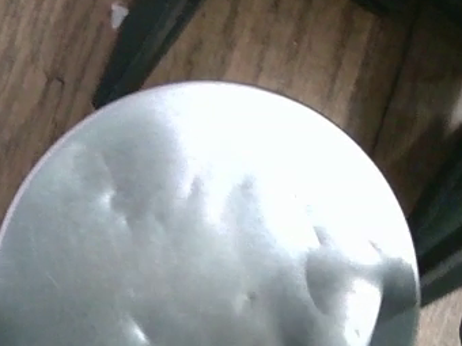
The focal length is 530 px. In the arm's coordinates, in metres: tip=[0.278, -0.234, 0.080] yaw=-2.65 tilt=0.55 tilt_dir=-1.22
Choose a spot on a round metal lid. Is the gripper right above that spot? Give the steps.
Round metal lid: pixel (204, 270)
Spot straight below the gripper: (217, 313)
Error right in the image ~ -0.002 m
Error up in the image ~ 0.008 m
Image right, in the arm's axes = (cos(yaw), sin(yaw)) = (cos(-2.65), sin(-2.65)) = (-0.882, -0.472)
Image up, in the arm's axes = (-sin(yaw), cos(yaw)) = (0.472, -0.882)
Move = error right * image right + error up * image up = -0.002 * (-0.882, -0.472) + 0.008 * (0.472, -0.882) = (0.006, -0.006) m
Target = tip + move = (0.278, -0.234) + (0.006, -0.006) = (0.284, -0.240) m
Distance to move = sqrt(0.006**2 + (-0.006)**2) = 0.008 m
Lined up (within 0.02 m)? 0.008 < 0.02, so yes
